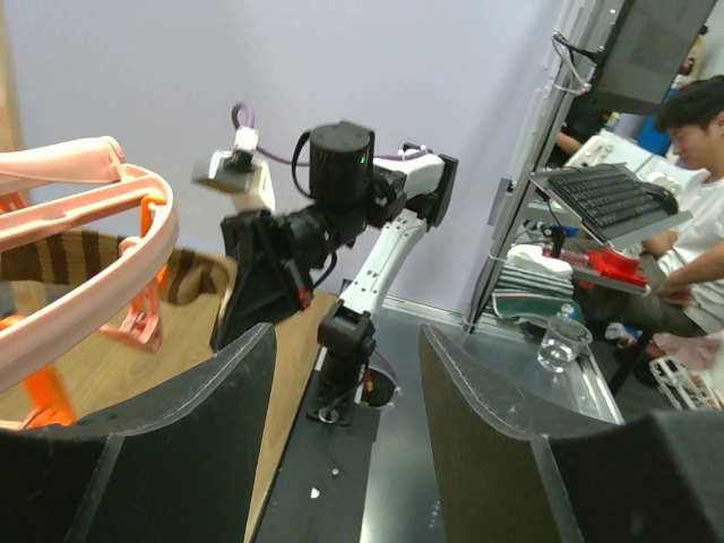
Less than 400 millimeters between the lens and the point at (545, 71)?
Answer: no
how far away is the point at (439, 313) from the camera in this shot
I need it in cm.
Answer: 101.3 centimeters
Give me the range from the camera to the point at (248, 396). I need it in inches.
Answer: 4.5 inches
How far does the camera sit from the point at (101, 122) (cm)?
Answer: 90.6 centimeters
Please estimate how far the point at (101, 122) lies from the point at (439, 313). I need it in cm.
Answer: 82.8 centimeters
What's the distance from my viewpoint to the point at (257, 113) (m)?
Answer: 0.878 meters
